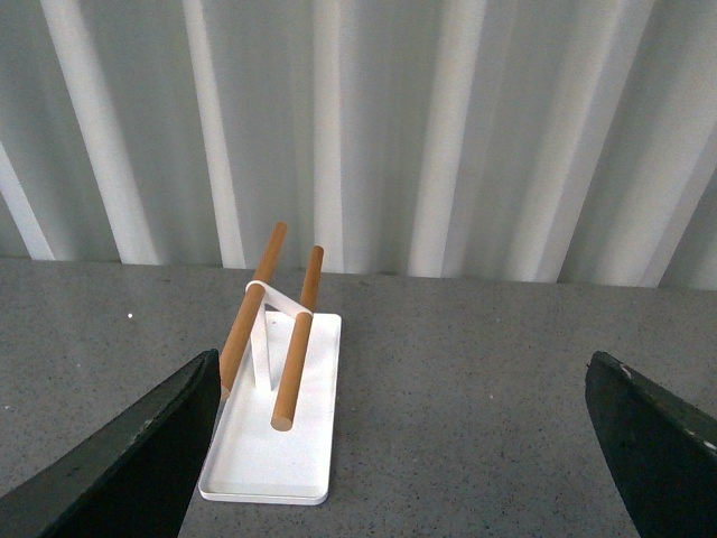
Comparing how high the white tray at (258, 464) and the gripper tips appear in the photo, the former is lower.
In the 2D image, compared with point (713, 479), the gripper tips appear higher.
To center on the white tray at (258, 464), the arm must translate left.
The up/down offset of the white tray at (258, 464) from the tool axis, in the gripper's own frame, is 10.8 inches down.
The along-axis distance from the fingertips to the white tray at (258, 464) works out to 7.2 inches.
